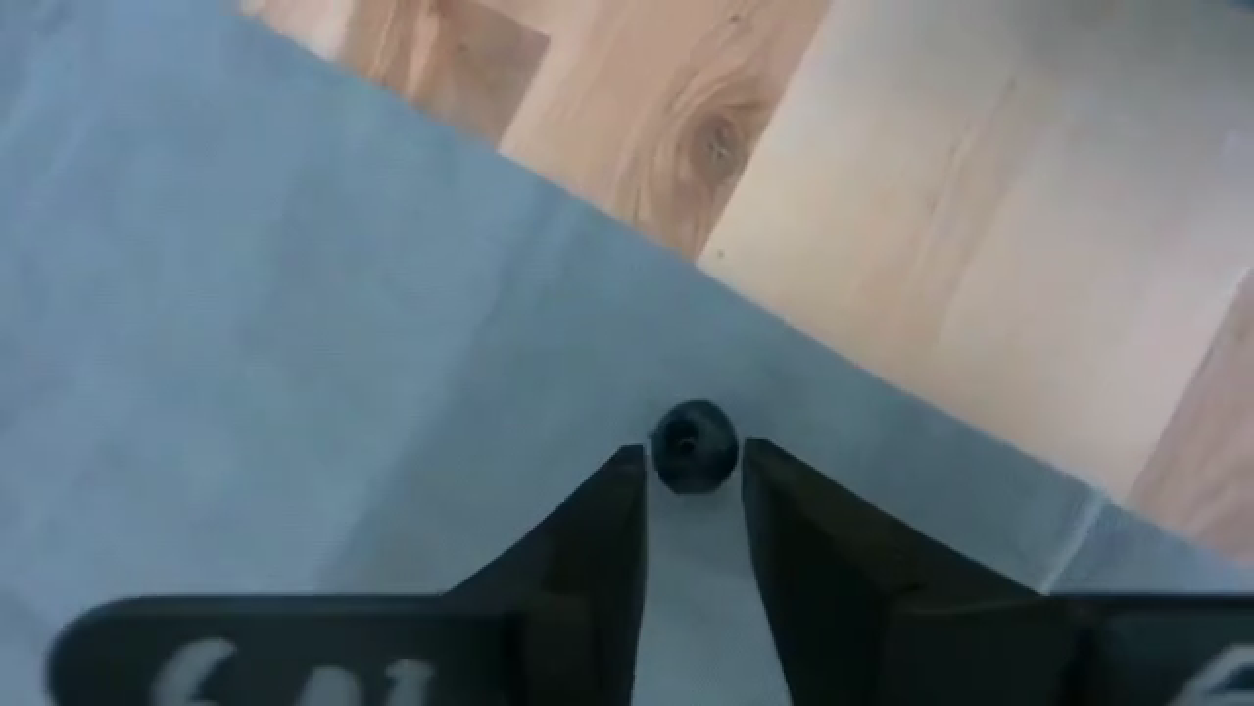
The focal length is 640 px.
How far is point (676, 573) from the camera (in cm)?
11.6
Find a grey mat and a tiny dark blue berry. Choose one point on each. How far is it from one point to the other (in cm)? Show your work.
Grey mat: pixel (294, 353), depth ≈ 12.2 cm
Tiny dark blue berry: pixel (688, 442), depth ≈ 11.3 cm
Gap across the image ≈ 7.7 cm
Depth gap = 12.2 − 11.3 = 0.9 cm
Straight-line distance = √(gap across the image² + depth gap²) = √(7.7² + 0.9²) = 7.8 cm
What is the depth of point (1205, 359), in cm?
11.3
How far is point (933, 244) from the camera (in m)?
0.116
